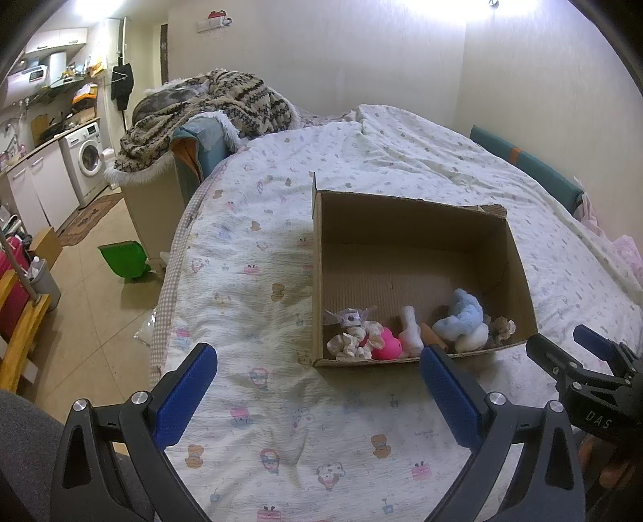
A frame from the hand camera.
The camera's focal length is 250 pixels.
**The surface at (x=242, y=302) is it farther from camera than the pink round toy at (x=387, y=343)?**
yes

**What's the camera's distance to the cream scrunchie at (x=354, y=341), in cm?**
Around 24.8 cm.

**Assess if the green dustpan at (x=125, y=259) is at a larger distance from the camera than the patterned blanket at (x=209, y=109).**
yes

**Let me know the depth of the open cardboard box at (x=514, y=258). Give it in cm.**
Approximately 26.6 cm.

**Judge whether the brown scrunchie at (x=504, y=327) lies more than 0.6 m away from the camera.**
no

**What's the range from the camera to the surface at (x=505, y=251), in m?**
0.284 m or so.

